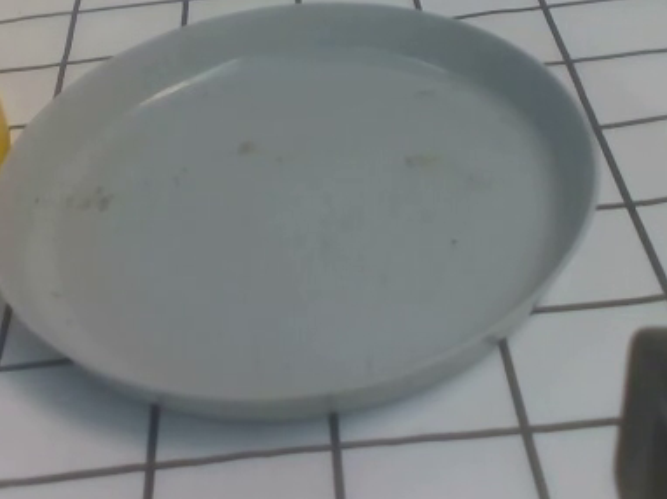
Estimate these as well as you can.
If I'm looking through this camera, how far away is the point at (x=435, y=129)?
0.361 metres

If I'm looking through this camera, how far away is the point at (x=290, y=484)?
0.270 metres

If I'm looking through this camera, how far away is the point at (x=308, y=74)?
0.392 metres

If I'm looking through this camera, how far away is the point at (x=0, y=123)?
0.362 metres

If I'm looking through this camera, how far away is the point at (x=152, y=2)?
0.448 metres

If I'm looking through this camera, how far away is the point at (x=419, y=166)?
0.349 metres

